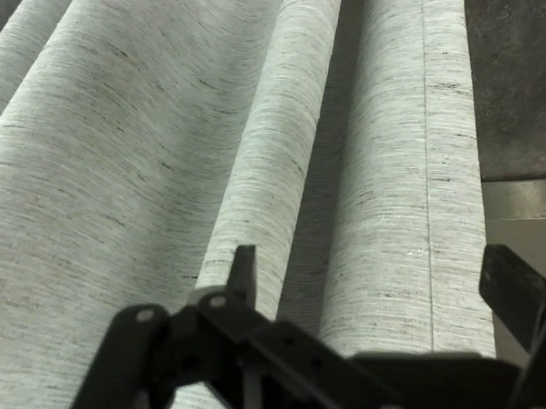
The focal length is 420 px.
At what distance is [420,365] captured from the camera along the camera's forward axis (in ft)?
0.303

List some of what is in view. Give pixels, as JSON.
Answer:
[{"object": "curtain", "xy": [387, 199]}]

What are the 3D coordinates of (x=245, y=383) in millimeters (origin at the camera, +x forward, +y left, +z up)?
(99, 6, -42)

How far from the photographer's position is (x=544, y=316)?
119mm

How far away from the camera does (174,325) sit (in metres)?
0.113

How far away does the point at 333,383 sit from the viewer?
7.8cm

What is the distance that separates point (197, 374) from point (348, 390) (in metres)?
0.056

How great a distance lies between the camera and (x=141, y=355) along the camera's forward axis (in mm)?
95

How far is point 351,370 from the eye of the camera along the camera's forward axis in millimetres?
82

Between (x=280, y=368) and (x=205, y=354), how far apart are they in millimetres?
38

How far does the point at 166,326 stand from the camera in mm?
111

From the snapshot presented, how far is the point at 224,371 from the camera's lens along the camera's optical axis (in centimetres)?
11.7

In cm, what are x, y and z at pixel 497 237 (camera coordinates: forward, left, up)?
(191.5, -104.8, -15.6)
